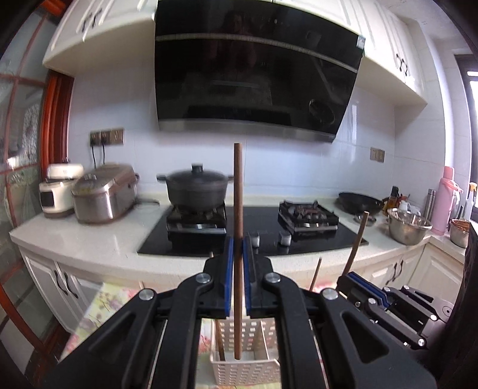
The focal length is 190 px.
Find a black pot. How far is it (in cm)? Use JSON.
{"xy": [196, 189], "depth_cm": 58.8}
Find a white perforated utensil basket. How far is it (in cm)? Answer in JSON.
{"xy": [257, 343], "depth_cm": 23.5}
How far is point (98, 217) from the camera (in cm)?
56.7
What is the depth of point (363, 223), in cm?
14.0
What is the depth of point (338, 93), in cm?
68.8
